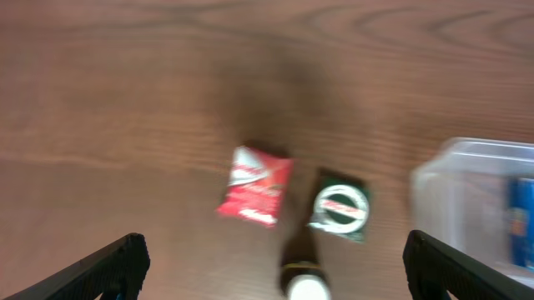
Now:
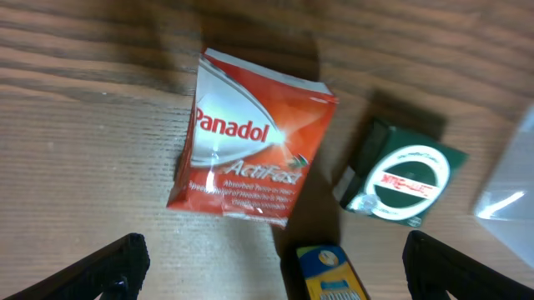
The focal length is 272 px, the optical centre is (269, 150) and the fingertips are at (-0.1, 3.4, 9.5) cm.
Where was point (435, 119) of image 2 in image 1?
[358, 181]
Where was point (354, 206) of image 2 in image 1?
[312, 220]
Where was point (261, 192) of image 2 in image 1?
[259, 200]
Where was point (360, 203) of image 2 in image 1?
[316, 219]
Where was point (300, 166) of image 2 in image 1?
[277, 187]
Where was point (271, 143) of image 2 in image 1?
[263, 176]
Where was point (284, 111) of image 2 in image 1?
[269, 163]
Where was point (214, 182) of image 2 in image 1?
[238, 192]
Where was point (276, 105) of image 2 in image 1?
[266, 161]
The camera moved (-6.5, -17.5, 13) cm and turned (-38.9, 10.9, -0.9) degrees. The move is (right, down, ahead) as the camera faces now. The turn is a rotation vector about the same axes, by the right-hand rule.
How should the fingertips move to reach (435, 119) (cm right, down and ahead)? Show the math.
Match in image 1: (358, 181)
Lens distortion: small
Corrected for the turn = (358, 181) rotated by (38.9, -10.9, 0.9) degrees = (313, -19)
Parallax in y = -19 - 119 = -138 px
Pixels from centre = -19 - 150 = -169 px
Depth = (focal length * move down - pixels from centre * move ahead) / parallax = (272 * (-17.5) - (-169) * 13) / (-138) = (-4760 - (-2197)) / (-138) = -2563 / (-138) = 18.6 cm
Right of the camera = (x - centre x) * depth / focal length = (435 - 269) * 18.6 / 272 = 11.4 cm
Down from the camera = (y - centre y) * depth / focal length = (119 - 150) * 18.6 / 272 = -2.1 cm
From the fingertips = (right, down, depth) - fingertips = (11.4, -2.1, 18.6) - (-0.1, 3.4, 9.5) = (11.5, -5.5, 9.1) cm
Would closing now pinch that exact spot? no
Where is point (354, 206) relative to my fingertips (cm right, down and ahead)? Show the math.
Match in image 1: (312, 220)
Lens distortion: small
Corrected for the turn = (312, 220) rotated by (38.9, -10.9, 0.9) degrees = (259, 26)
Parallax in y = 26 - 206 = -180 px
Pixels from centre = 26 - 150 = -124 px
Depth = (focal length * move down - pixels from centre * move ahead) / parallax = (272 * (-17.5) - (-124) * 13) / (-180) = (-4760 - (-1612)) / (-180) = -3148 / (-180) = 17.5 cm
Right of the camera = (x - centre x) * depth / focal length = (354 - 269) * 17.5 / 272 = 5.5 cm
Down from the camera = (y - centre y) * depth / focal length = (206 - 150) * 17.5 / 272 = 3.6 cm
From the fingertips = (right, down, depth) - fingertips = (5.5, 3.6, 17.5) - (-0.1, 3.4, 9.5) = (5.6, 0.2, 8.0) cm
Would closing now pinch that exact spot? no
